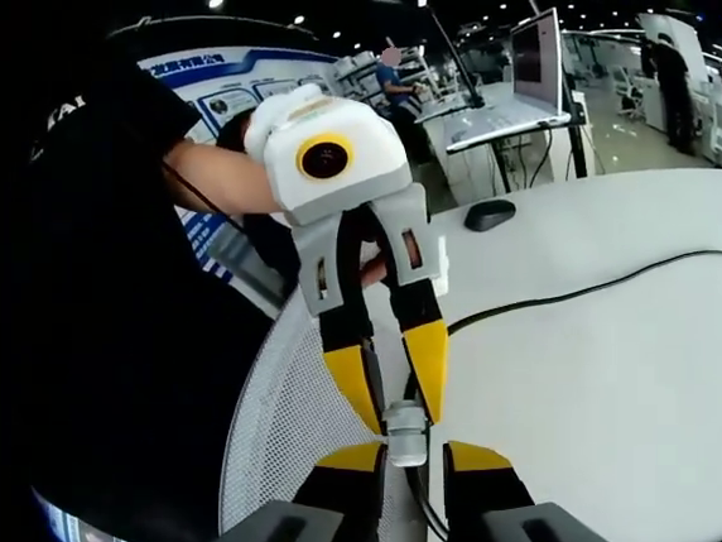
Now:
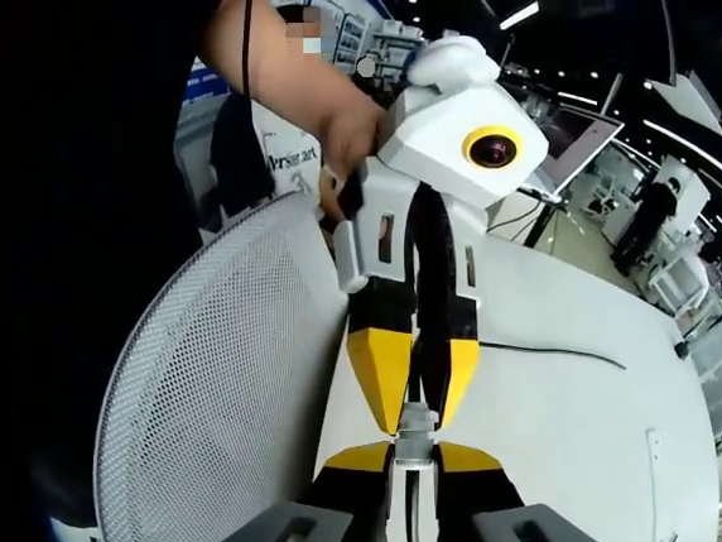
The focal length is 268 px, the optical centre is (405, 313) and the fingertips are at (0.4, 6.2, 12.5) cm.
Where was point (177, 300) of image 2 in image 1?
[262, 377]
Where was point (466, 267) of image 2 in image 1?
[407, 252]
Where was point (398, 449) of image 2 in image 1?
[391, 448]
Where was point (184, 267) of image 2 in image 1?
[259, 352]
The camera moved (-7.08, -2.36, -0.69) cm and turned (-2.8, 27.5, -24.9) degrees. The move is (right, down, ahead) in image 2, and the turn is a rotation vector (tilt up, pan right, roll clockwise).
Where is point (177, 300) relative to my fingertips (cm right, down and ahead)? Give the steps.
Match in image 1: (262, 377)
Lens distortion: too large to triangulate
Depth ~ 14.2 cm
Right of the camera ~ -16.6 cm
Down from the camera ~ -1.0 cm
Offset = (right, down, depth) - fingertips = (-16.6, -1.0, 14.2) - (0.4, 6.2, 12.5) = (-17.0, -7.2, 1.7) cm
Between the fingers? no
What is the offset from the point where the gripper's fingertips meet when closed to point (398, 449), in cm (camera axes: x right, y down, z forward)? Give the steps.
Match in image 1: (391, 448)
Lens distortion: small
Corrected for the turn = (391, 448) rotated by (2.8, -27.5, 24.9) degrees = (184, 406)
Shift in x = 184 - 398 = -214 px
Pixels from centre = 184 - 405 = -221 px
Depth = (focal length * move right - pixels from centre * move ahead) / shift = (268 * (-7.08) - (-221) * (-0.69)) / (-214) = (-1897.44 - 152.49) / (-214) = -2049.93 / (-214) = 9.6 cm
Right of the camera ~ -0.3 cm
Down from the camera ~ 5.4 cm
Offset = (right, down, depth) - fingertips = (-0.3, 5.4, 9.6) - (0.4, 6.2, 12.5) = (-0.7, -0.8, -2.9) cm
Between the fingers? maybe
